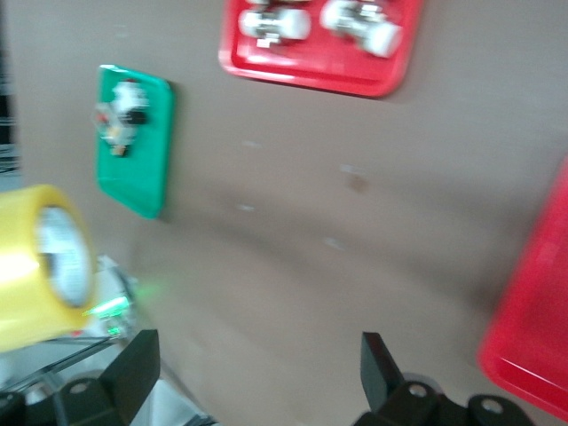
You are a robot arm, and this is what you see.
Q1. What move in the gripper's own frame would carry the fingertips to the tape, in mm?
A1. 140 millimeters to the left, 18 millimeters up and 57 millimeters forward

